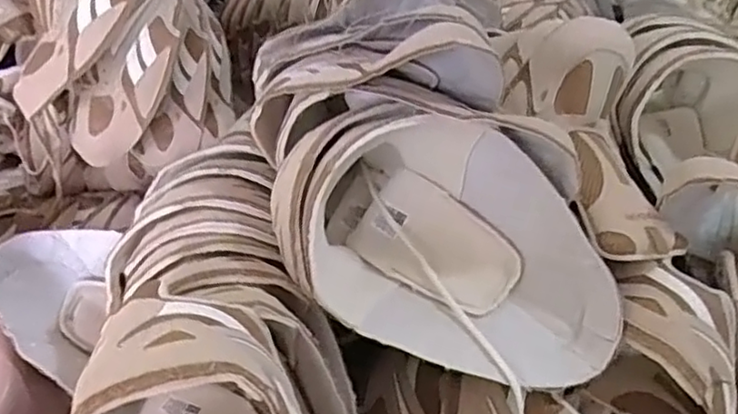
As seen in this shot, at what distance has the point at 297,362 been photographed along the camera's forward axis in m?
0.513

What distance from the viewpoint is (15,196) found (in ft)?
2.821

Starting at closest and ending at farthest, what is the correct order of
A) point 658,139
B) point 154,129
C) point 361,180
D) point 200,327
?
point 200,327, point 361,180, point 658,139, point 154,129

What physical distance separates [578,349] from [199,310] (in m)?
0.279

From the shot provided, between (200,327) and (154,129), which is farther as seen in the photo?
(154,129)

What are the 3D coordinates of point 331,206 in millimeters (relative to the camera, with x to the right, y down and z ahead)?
(-33, 0, 591)

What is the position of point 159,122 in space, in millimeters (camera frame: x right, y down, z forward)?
(-246, -100, 782)

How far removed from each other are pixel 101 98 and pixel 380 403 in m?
0.446

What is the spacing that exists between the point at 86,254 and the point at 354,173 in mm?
309

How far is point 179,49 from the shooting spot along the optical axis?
72.8 cm

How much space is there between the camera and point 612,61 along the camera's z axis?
0.573m

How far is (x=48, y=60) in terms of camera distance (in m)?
0.673

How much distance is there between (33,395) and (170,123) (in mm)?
331

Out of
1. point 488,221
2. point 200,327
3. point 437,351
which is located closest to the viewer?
point 200,327

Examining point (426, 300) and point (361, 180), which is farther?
point (361, 180)

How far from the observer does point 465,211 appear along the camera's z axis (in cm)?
54.2

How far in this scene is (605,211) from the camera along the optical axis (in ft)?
1.717

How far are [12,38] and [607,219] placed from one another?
1.993 feet

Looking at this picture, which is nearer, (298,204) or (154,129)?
(298,204)

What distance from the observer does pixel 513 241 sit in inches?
20.49

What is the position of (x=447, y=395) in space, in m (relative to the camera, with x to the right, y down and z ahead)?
(0.062, 0.148, 0.523)

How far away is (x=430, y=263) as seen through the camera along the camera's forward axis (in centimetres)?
54.7

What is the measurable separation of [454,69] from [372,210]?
0.451 feet
